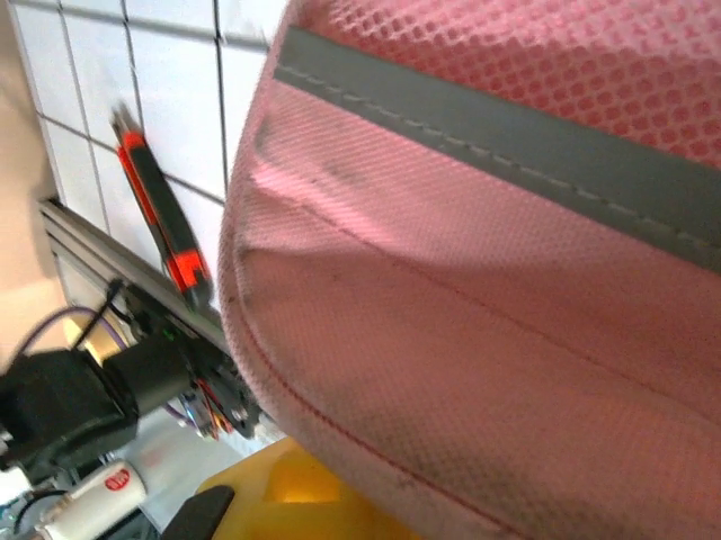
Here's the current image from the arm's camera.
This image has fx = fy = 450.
1. how far the surface at column 590, row 239 from the surface at column 211, row 299
30.9 centimetres
2. how far the surface at column 44, row 21 from the surface at column 116, row 261
21.7 centimetres
3. how far the surface at column 69, row 177 from the surface at column 171, row 180
20.9 centimetres
